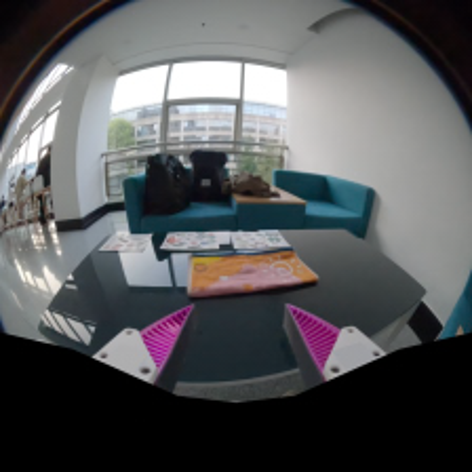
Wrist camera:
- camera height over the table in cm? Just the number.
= 29.7
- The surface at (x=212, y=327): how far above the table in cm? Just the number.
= 0.0
